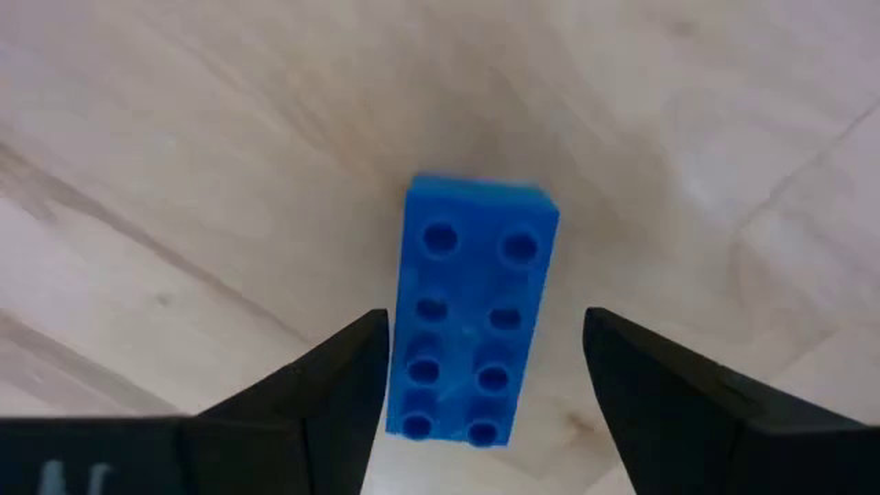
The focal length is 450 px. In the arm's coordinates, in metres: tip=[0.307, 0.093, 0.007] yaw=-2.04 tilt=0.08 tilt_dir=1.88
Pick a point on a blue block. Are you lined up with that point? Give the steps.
Blue block: pixel (475, 332)
Spot straight below the gripper: (485, 326)
Offset right in the picture ~ -0.003 m
Offset up in the picture ~ 0.003 m
Picture right, in the arm's axes = (cos(yaw), sin(yaw)) = (cos(-2.04), sin(-2.04)) = (-0.452, -0.892)
Picture up, in the arm's axes = (-sin(yaw), cos(yaw)) = (0.892, -0.452)
Move = offset right * picture right + offset up * picture up = -0.003 * (-0.452, -0.892) + 0.003 * (0.892, -0.452) = (0.004, 0.001) m
Goal = tip + move = (0.307, 0.093) + (0.004, 0.001) = (0.311, 0.094) m
Length of the move = sqrt(0.004**2 + 0.001**2) = 0.004 m
Lined up (within 0.02 m)? 0.004 < 0.02, so yes
